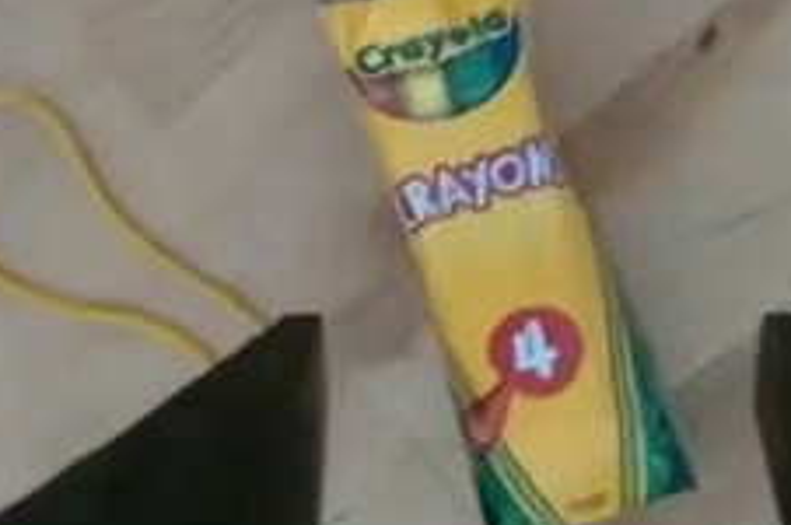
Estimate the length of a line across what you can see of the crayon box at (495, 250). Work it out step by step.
True size ≈ 2.8 cm
Opposite edges: (422, 275), (588, 221)
Size in pixels = √((588 − 422)² + (275 − 221)²) = 175 px
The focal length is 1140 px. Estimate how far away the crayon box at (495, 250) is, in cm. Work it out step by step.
Depth = focal length × true size / size in pixels = 1140 × 2.8 / 175 = 18.2 cm
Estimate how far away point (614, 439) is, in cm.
18.7
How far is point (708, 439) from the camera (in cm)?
20.2
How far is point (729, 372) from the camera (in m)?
0.20
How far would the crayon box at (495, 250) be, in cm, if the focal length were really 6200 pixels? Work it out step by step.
Depth = focal length × true size / size in pixels = 6200 × 2.8 / 175 = 99.2 cm
